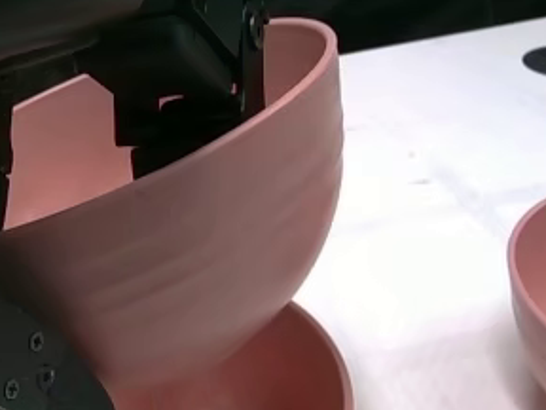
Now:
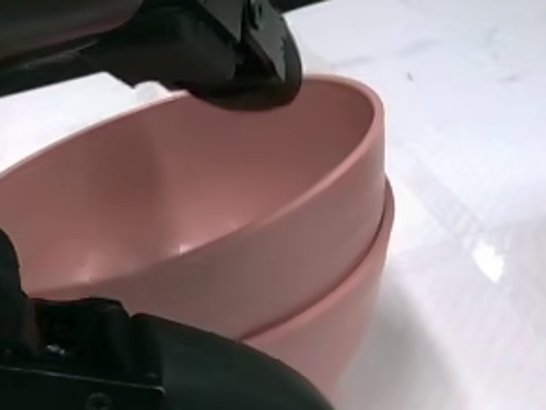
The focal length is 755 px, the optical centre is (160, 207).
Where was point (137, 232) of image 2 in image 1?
hidden
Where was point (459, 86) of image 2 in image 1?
[377, 185]
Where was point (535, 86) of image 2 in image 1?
[443, 193]
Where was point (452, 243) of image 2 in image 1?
[352, 363]
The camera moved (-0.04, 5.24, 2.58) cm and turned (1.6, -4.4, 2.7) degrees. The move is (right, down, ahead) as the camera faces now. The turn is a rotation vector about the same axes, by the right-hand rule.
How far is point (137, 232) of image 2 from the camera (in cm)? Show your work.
In image 1: hidden, so can't triangulate
Depth by eye ~ 25.0 cm
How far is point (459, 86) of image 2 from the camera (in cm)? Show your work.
In image 1: (377, 185)
Lens distortion: small
With the camera's turn undone = (377, 185) rotated by (-1.6, 4.4, -2.7) degrees = (440, 194)
Parallax in y = 194 - 86 = 108 px
Pixels from centre = 194 - 207 = -13 px
Depth = (focal length * move down - pixels from centre * move ahead) / parallax = (755 * 5.24 - (-13) * 2.58) / 108 = (3956.2 - (-33.54)) / 108 = 3989.74 / 108 = 36.9 cm
